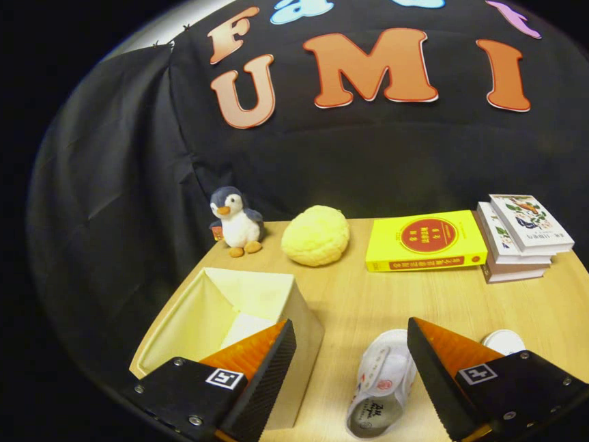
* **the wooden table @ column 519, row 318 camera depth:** 208 millimetres
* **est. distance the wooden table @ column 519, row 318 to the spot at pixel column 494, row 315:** 58 millimetres
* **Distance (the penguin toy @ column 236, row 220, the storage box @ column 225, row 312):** 321 millimetres
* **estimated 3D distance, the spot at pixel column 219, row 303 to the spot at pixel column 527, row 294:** 638 millimetres
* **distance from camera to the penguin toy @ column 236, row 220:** 657 millimetres
